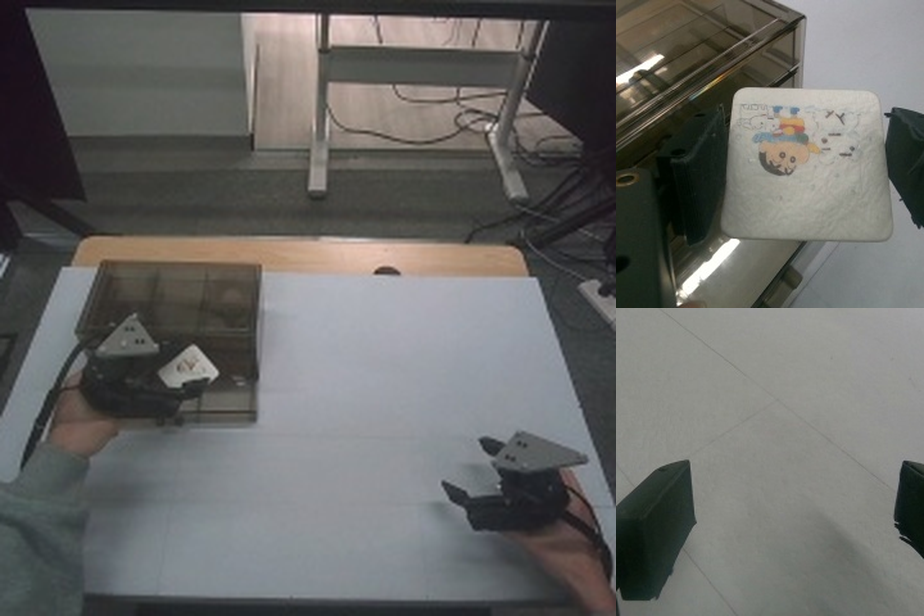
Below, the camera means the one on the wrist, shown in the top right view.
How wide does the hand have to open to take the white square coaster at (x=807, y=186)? About 5.1 centimetres.
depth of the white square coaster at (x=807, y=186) About 8.7 centimetres.
